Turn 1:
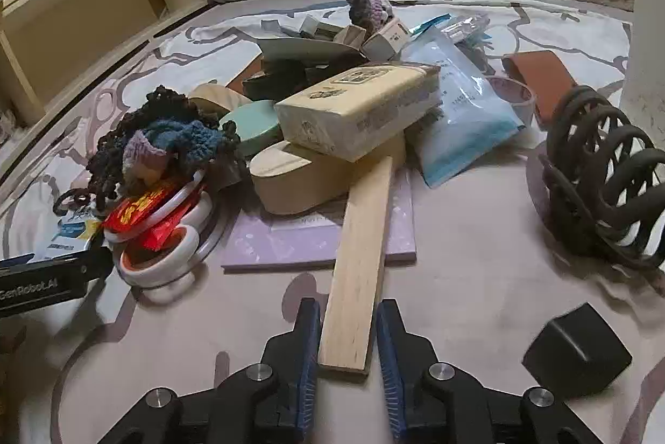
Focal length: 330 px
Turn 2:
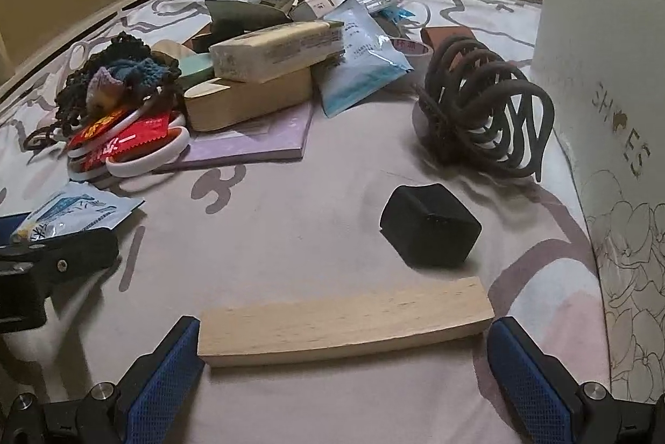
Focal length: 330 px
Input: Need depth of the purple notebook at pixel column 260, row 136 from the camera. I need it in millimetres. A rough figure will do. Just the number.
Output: 178
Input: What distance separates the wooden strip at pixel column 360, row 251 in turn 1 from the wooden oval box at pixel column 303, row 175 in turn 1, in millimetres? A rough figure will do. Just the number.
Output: 48
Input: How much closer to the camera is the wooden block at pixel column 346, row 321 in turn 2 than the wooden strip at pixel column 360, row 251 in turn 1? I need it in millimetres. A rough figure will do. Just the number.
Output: 30
